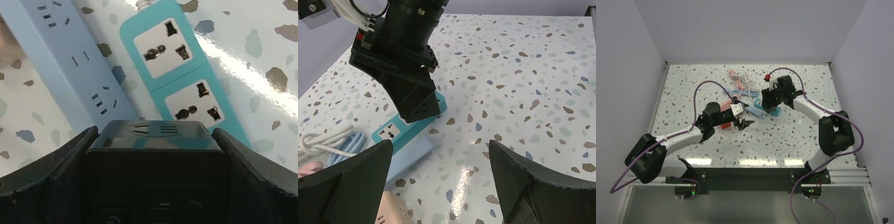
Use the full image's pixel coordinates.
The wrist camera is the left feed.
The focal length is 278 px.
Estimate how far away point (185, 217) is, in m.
0.10
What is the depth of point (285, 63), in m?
0.22
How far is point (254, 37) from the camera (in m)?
0.22
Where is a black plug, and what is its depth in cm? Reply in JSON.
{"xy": [153, 198], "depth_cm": 10.3}
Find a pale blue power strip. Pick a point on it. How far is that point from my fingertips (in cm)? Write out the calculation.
Where the fingertips would meet: at (156, 134), depth: about 14.9 cm
Pale blue power strip: at (48, 20), depth: about 18.7 cm
Forward = object depth - fingertip depth = 18.7 - 14.9 = 3.8 cm
Right of the fingertips: about -7.3 cm
Down from the fingertips: about -7.3 cm
Total distance = sqrt(forward^2 + right^2 + down^2) = sqrt(3.8^2 + (-7.3)^2 + (-7.3)^2) = 11.0 cm
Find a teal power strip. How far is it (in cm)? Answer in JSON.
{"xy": [178, 69], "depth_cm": 19.9}
